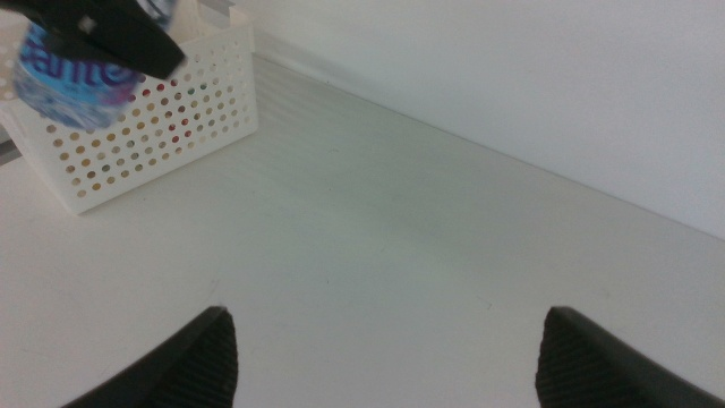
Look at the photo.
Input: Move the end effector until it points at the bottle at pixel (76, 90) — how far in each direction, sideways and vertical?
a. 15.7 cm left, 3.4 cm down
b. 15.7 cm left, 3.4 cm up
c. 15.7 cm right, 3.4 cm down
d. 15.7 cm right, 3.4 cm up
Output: b
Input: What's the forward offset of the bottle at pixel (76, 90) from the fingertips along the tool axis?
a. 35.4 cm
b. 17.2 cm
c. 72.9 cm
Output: b
